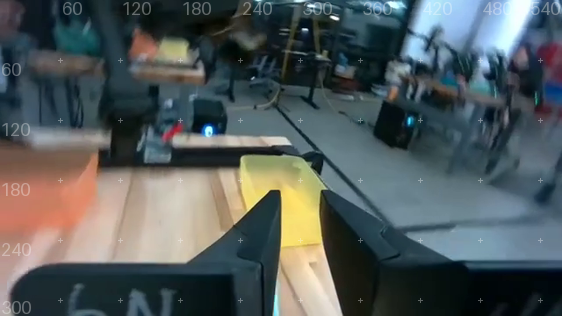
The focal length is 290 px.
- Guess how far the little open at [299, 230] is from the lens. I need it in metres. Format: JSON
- {"value_m": 0.42}
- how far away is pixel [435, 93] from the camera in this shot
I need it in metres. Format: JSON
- {"value_m": 3.50}
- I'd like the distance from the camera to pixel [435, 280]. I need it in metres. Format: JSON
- {"value_m": 0.04}
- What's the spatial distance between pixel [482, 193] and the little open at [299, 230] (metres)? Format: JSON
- {"value_m": 2.95}
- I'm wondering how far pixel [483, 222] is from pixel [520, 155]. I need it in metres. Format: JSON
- {"value_m": 2.34}
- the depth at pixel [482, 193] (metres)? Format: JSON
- {"value_m": 2.68}
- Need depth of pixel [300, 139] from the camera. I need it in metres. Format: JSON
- {"value_m": 3.26}
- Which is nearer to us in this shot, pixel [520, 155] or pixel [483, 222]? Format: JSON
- {"value": "pixel [483, 222]"}
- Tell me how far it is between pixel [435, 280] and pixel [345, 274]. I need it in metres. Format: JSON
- {"value_m": 0.04}
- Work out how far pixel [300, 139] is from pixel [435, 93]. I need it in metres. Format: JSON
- {"value_m": 1.80}
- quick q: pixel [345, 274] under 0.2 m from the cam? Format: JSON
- {"value": true}
